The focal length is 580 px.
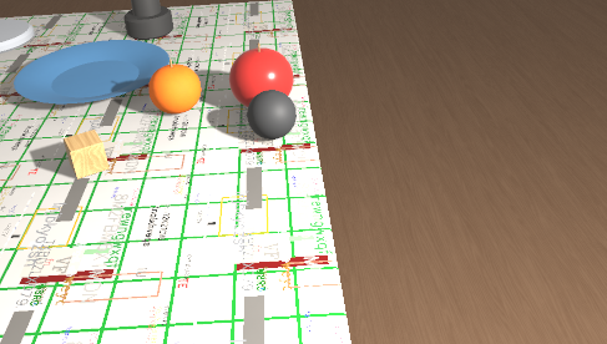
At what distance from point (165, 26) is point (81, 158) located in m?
0.409

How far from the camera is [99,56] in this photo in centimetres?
87.9

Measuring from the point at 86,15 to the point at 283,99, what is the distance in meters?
0.604

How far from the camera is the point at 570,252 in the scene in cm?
151.3

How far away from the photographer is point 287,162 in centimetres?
63.6

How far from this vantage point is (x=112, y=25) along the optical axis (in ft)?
3.326

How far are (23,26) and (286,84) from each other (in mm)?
553

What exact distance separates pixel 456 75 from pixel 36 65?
6.071 feet

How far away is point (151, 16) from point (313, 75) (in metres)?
1.512

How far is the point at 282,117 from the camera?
642 mm

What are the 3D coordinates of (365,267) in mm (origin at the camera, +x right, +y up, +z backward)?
(154, -237, -1487)

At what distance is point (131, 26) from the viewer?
939mm

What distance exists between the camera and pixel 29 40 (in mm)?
962

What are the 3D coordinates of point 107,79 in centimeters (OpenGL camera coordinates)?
(-28.0, 13.3, -81.9)

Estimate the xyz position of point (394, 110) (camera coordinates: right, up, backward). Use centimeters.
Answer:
(33.2, 22.7, -214.8)

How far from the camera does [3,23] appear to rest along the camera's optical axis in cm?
99.4

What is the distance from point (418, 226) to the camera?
1.611 meters
